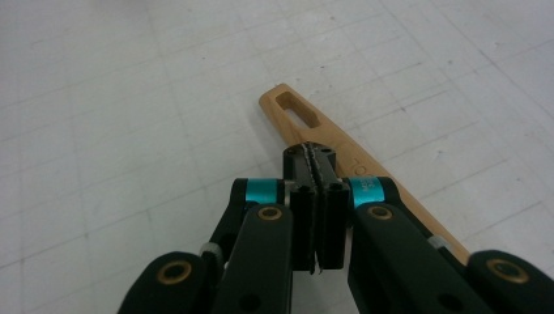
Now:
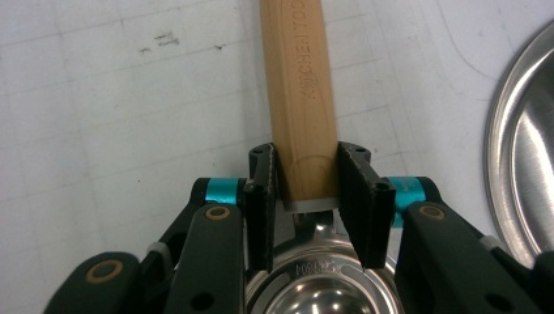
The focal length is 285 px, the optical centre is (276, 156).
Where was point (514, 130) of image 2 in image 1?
out of view
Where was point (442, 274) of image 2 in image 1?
on the gripper
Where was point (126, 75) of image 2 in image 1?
hidden
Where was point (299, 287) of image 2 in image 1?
out of view
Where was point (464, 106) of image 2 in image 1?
out of view
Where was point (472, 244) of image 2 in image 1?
on the gripper
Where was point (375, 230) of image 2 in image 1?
on the gripper
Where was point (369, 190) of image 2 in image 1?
on the gripper
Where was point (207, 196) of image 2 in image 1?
on the gripper
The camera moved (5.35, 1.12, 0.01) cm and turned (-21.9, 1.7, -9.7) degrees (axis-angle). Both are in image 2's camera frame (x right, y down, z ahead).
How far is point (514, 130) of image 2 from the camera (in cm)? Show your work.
In image 1: out of view, so can't triangulate
Estimated depth ≈ 11.1 cm
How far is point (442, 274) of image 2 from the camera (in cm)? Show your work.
In image 1: it moves with the camera, so can't triangulate
Estimated depth ≈ 5.0 cm
